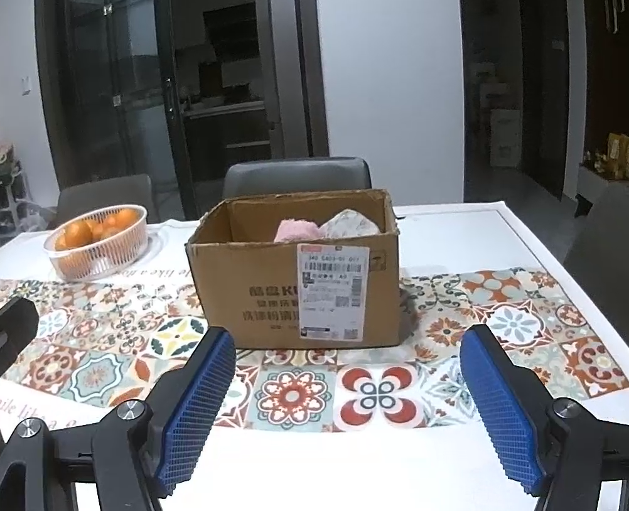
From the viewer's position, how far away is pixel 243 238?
1.843 feet

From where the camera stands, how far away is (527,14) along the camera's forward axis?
254.8cm

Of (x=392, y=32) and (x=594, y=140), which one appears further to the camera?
(x=594, y=140)

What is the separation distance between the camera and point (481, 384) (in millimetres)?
99

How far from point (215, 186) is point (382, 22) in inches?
98.53

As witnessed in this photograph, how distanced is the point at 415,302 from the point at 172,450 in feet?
1.593

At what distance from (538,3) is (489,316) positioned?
130.16 inches

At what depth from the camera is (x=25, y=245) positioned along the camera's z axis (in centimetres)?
92.1

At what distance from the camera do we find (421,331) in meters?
0.471

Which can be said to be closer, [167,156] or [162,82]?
[162,82]

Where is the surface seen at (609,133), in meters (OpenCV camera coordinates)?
(2.022, -0.812, 1.994)

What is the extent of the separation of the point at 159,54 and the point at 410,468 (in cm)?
189.4

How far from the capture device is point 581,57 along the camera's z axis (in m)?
1.876

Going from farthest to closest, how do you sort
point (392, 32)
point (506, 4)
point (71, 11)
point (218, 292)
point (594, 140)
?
1. point (506, 4)
2. point (594, 140)
3. point (71, 11)
4. point (392, 32)
5. point (218, 292)

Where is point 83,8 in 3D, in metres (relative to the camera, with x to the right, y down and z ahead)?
(-1.286, -1.281, 1.493)

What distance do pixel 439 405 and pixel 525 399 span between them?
1.043 ft

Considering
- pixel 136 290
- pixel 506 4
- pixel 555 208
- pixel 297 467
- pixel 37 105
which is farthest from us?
pixel 506 4

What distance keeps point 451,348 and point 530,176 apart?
3.377 meters

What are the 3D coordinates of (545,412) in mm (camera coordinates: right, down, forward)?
(53, 38, 74)

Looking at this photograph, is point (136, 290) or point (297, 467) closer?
point (297, 467)

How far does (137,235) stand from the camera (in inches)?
29.68

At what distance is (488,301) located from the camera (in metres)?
0.503

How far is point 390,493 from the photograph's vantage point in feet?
0.921
